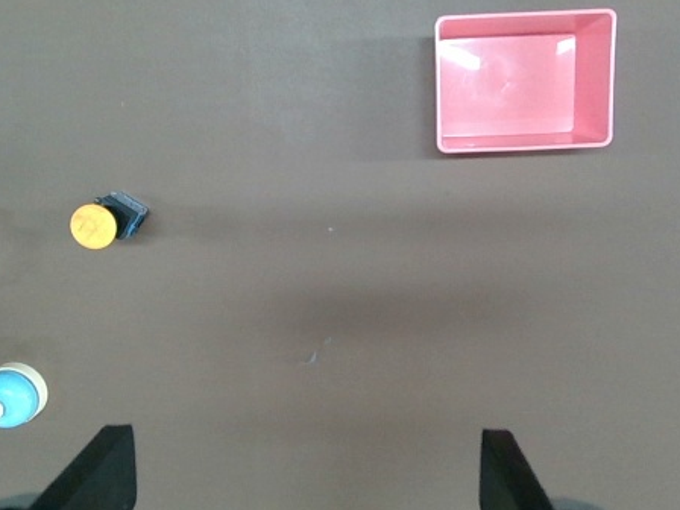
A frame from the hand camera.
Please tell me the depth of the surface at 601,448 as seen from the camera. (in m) 0.61 metres
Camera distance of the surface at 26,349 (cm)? 62 centimetres
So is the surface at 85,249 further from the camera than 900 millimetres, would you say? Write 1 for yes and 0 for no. 0
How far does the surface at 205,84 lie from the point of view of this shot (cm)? 55 centimetres
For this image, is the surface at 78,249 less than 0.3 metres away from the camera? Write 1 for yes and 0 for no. 0
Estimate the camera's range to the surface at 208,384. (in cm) 62 centimetres
